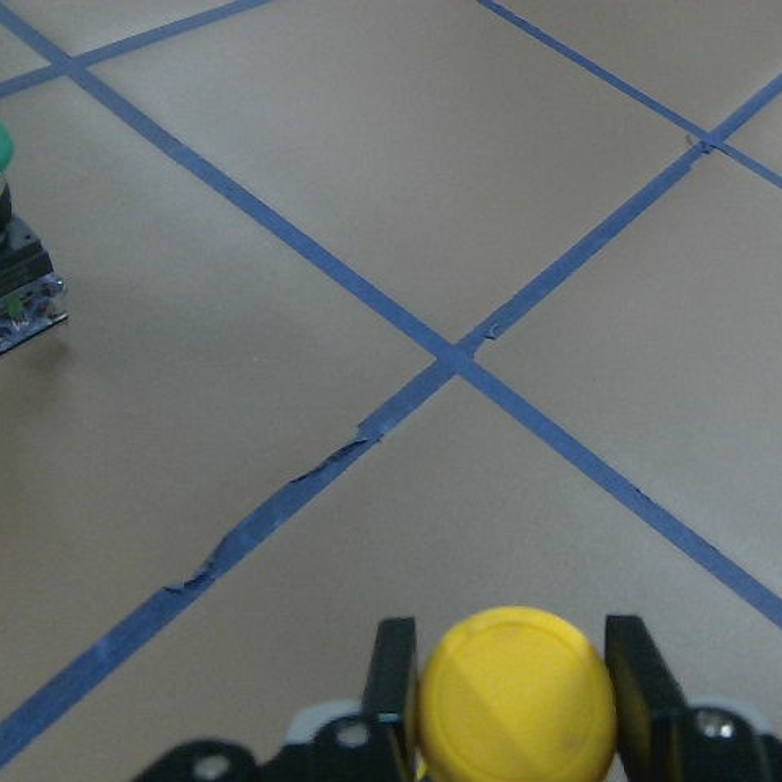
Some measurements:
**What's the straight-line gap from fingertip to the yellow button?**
33 millimeters

